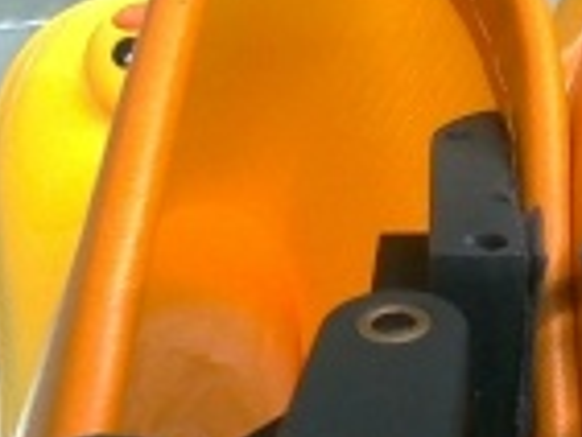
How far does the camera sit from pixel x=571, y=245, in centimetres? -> 9.4 cm
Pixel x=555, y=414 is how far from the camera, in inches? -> 3.4 in
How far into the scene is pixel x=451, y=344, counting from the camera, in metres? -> 0.073 m
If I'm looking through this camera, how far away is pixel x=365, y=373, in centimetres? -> 7.0 cm
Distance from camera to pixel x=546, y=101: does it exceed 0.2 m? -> no
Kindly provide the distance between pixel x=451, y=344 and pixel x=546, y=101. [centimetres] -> 4.3 cm
